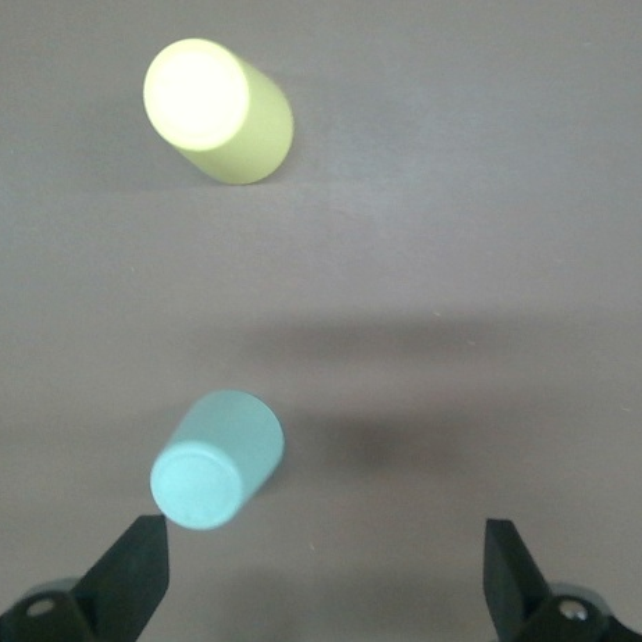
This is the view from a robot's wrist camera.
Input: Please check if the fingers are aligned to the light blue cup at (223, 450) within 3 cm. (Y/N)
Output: N
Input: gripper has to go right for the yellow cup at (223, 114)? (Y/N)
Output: N
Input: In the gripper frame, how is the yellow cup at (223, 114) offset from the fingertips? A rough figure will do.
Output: left: 0.06 m, up: 0.16 m, forward: 0.14 m
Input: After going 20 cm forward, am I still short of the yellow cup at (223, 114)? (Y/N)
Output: N
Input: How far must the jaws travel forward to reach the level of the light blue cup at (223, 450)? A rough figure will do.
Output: roughly 0.15 m
